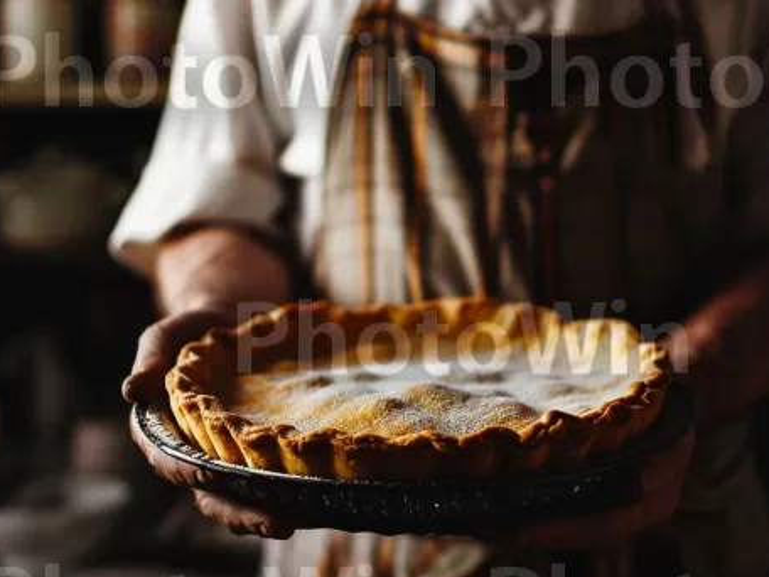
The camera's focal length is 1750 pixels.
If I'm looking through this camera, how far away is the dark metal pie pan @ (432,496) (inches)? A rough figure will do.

34

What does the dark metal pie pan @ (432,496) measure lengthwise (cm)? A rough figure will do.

26

